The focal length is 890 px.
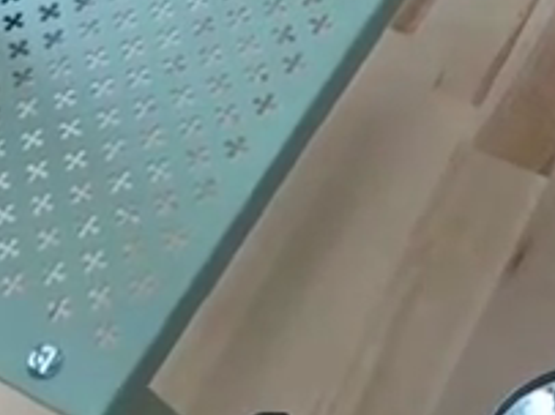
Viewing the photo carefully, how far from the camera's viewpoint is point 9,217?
10.28 inches

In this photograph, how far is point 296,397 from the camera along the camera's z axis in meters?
0.362

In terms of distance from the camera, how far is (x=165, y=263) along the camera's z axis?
245 millimetres

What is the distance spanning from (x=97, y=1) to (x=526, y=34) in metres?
0.227

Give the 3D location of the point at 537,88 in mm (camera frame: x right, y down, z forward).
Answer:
(124, -56, 419)

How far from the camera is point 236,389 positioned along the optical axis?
368 mm

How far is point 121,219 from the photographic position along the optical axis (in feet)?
0.836

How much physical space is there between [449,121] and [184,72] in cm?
17.7

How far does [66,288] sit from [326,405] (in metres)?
0.147

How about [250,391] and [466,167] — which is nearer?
[250,391]

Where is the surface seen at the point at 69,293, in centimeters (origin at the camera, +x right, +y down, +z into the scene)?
(-5.5, 2.4, 24.6)

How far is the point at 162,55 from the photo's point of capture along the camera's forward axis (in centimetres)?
28.2

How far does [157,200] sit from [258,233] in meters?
0.150

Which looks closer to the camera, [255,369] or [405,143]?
[255,369]

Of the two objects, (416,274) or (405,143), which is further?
(405,143)

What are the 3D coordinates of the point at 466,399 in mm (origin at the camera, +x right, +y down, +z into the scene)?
(77, 78, 349)

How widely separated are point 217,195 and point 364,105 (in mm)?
190

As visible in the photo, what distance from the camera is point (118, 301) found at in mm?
242

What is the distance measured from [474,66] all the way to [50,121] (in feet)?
0.746

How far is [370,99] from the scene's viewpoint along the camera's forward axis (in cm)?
43.0

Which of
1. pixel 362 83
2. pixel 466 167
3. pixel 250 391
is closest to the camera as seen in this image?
pixel 250 391

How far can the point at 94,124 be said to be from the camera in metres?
0.273

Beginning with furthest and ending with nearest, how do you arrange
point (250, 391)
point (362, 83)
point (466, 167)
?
point (362, 83) > point (466, 167) > point (250, 391)
